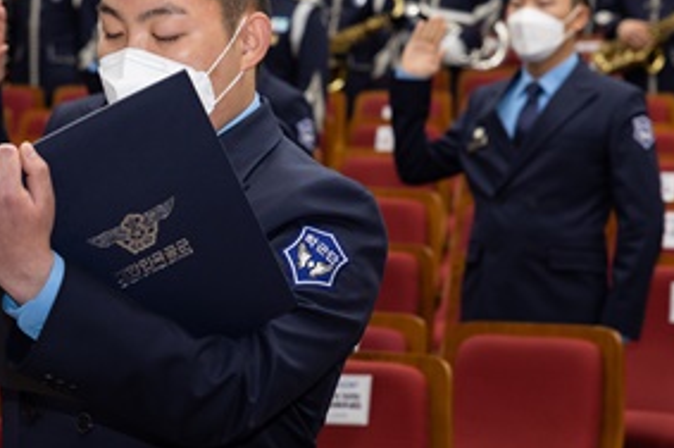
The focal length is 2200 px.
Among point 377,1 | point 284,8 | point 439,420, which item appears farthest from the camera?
point 377,1

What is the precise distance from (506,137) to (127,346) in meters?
3.45

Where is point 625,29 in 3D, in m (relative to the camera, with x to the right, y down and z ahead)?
(1.42, -0.96, 11.00)

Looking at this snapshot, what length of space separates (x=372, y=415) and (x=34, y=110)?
214 inches

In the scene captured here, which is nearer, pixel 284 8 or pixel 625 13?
pixel 284 8

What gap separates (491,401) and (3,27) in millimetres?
1593

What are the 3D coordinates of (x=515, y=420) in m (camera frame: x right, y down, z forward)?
(0.38, 0.42, 4.75)

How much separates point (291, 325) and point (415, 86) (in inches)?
129

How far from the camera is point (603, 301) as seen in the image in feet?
17.8

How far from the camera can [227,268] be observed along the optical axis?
6.90 feet

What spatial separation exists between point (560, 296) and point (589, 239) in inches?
6.2

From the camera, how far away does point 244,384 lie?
2.12m

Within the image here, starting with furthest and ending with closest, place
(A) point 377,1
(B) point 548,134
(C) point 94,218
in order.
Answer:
(A) point 377,1 → (B) point 548,134 → (C) point 94,218

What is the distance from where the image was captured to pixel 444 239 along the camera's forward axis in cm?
701

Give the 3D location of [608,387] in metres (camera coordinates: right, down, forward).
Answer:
(0.56, 0.34, 4.61)

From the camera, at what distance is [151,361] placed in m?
2.06

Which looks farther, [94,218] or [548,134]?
[548,134]

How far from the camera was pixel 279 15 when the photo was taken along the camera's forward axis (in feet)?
27.4

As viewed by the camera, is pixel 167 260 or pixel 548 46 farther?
pixel 548 46

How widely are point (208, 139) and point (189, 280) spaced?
0.45 feet

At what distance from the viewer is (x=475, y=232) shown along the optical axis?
5.57 m

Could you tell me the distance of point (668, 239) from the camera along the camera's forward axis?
6396mm

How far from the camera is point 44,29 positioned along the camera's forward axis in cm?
1205
